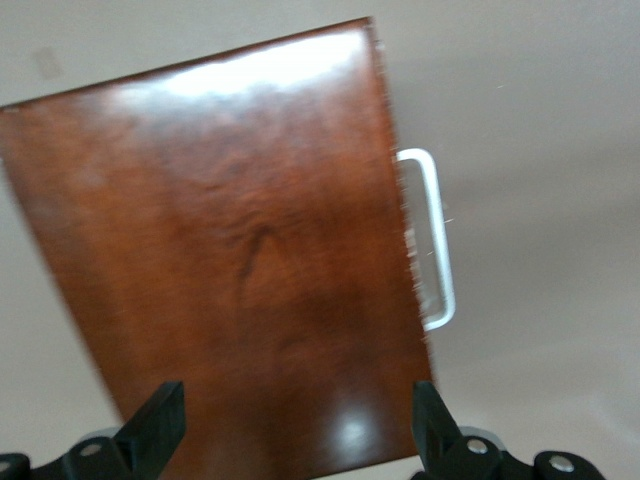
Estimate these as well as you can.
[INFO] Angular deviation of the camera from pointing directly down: 16 degrees
